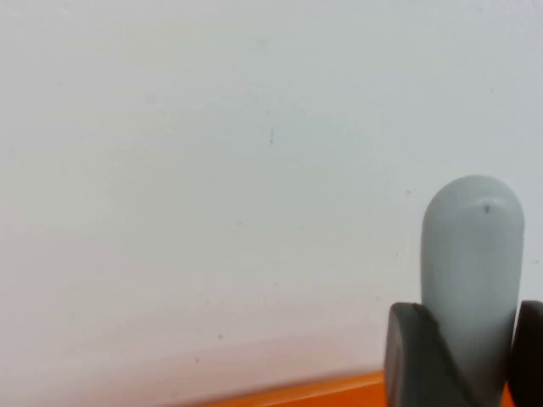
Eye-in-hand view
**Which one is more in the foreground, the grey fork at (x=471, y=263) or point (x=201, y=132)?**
the grey fork at (x=471, y=263)

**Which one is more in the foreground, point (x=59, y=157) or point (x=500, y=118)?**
point (x=59, y=157)

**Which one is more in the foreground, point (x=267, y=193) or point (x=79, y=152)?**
point (x=79, y=152)

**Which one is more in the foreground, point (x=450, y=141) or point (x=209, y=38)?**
point (x=209, y=38)

